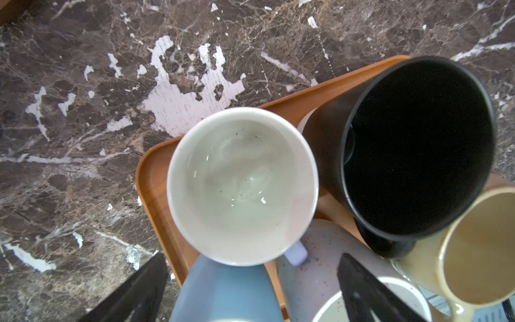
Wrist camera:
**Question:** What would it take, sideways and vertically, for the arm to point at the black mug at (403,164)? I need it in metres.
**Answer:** Move 0.118 m right and 0.023 m up to align with the black mug at (403,164).

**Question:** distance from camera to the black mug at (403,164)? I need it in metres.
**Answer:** Roughly 0.137 m.

